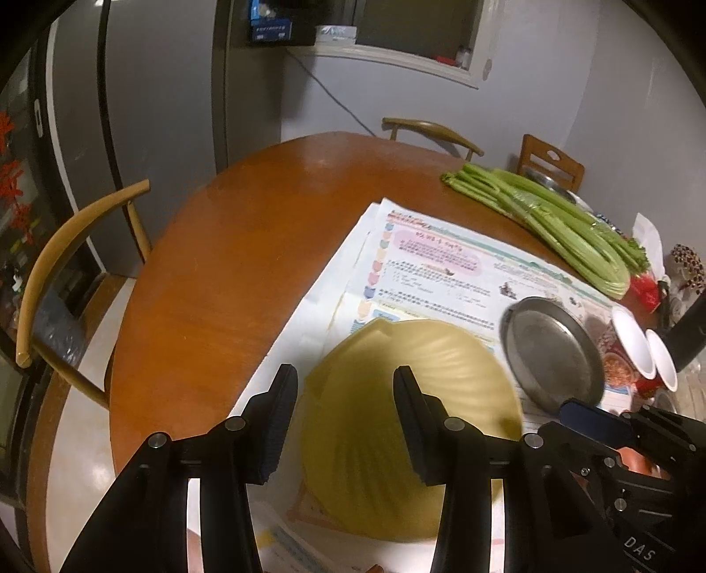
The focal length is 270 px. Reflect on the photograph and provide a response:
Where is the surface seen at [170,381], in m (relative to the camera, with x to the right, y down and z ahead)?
(-0.126, 0.056, 0.157)

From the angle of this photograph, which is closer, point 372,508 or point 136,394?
point 372,508

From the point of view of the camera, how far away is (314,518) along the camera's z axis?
118 mm

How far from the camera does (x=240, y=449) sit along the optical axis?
68mm

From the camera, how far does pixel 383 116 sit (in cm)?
108.4

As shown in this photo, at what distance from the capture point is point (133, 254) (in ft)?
3.226

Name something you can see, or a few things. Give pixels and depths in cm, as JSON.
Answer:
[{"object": "round wooden table", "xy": [230, 265], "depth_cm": 23.7}]

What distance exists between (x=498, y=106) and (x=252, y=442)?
153.9 centimetres

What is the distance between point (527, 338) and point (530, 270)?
13.3cm

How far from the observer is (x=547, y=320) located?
24.8cm

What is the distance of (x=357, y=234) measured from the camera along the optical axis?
0.966 ft

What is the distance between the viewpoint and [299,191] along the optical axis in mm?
346

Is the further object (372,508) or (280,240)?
(280,240)

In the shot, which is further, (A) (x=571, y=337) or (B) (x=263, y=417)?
(A) (x=571, y=337)

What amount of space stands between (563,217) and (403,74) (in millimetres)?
1056

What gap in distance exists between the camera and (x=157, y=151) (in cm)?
60.9

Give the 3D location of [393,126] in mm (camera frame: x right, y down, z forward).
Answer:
(219, -855, 1120)

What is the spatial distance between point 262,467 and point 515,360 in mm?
208
